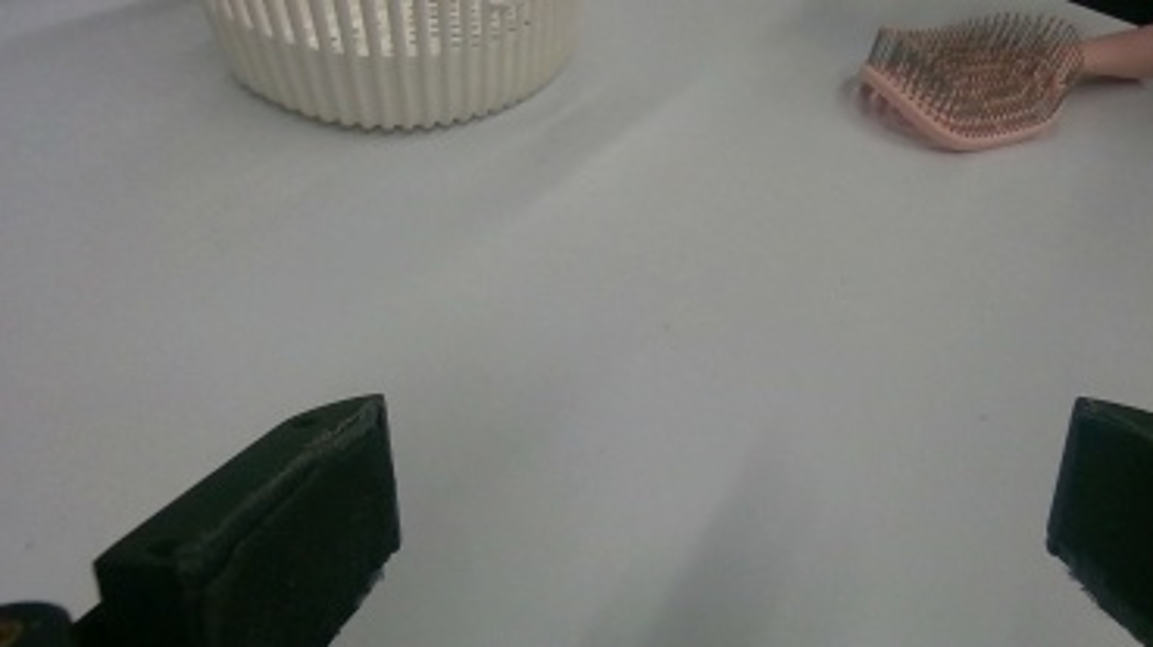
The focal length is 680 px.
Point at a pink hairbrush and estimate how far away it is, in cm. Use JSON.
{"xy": [976, 76], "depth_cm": 35.1}
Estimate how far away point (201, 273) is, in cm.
20.2
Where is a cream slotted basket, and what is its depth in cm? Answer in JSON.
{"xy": [370, 64], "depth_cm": 23.1}
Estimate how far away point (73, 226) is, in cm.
20.6
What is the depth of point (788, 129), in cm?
30.9
